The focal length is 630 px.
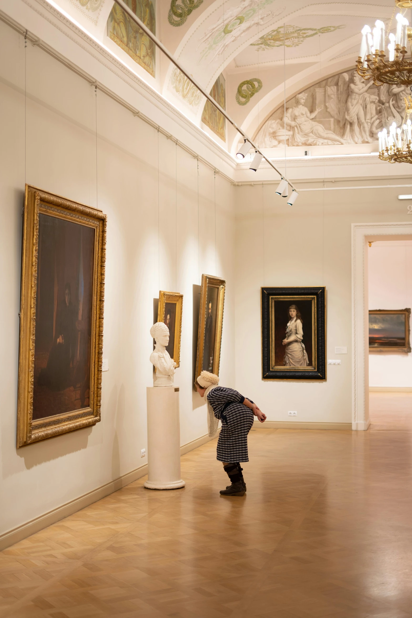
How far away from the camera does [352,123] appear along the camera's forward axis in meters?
16.1

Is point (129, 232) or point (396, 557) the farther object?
point (129, 232)

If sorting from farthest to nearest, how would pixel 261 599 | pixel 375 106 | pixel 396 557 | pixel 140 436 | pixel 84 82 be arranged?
pixel 375 106
pixel 140 436
pixel 84 82
pixel 396 557
pixel 261 599

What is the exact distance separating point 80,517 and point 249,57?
11664 mm

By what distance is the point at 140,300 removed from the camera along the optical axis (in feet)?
33.8

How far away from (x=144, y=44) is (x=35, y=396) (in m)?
6.72

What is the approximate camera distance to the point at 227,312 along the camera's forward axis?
15.7 meters

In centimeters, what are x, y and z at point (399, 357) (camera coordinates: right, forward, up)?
(780, 2545, -196)

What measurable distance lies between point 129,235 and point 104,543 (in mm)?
4796

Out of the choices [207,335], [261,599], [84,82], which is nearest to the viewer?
[261,599]

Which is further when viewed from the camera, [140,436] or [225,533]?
[140,436]

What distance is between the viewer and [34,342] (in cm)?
710

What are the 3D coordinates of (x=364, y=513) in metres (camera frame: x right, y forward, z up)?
(2.05, 8.20, -2.65)

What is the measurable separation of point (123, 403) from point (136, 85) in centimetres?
503

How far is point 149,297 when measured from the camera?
10.7 m

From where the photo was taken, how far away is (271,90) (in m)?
16.1

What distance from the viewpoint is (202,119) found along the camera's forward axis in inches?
555

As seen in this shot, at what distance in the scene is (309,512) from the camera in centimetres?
823

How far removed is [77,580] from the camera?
5820mm

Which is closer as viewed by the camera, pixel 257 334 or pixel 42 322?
pixel 42 322

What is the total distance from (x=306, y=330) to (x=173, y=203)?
5689 millimetres

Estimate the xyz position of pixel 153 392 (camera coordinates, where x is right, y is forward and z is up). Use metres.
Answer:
(-0.78, 9.43, -1.25)

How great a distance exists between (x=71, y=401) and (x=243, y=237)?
9453 millimetres
